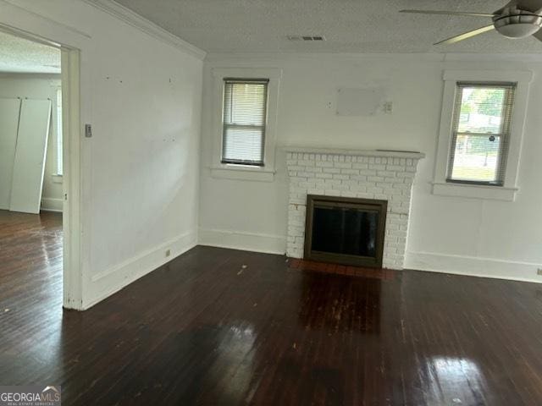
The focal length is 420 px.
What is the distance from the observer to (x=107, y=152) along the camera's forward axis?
3.51m

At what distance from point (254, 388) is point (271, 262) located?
2.58m

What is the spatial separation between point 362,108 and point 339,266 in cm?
190

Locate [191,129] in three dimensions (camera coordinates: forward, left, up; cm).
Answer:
(513, 98, 91)

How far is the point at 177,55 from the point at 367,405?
12.7 feet

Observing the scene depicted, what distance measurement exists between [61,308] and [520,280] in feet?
15.4

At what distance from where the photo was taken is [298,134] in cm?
515

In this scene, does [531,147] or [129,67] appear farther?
[531,147]

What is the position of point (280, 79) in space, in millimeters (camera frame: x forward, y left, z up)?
(5078, -119, 1517)

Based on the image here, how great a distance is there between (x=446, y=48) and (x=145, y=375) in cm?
420

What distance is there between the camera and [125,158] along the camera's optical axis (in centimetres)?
379

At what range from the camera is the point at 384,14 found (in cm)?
330

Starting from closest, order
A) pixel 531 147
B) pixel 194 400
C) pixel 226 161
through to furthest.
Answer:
pixel 194 400 → pixel 531 147 → pixel 226 161

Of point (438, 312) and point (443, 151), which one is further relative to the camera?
point (443, 151)

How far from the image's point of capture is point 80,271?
3.32 m

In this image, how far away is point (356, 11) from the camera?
3242 millimetres

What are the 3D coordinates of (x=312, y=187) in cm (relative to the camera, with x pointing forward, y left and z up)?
(509, -51, 19)

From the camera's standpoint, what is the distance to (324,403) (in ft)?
7.57

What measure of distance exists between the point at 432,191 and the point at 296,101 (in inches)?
76.4

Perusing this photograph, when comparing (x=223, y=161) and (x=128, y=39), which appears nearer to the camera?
(x=128, y=39)

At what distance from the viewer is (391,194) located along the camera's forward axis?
16.0 ft

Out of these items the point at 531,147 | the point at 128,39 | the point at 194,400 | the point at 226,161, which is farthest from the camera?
the point at 226,161

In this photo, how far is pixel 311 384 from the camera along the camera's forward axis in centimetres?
248
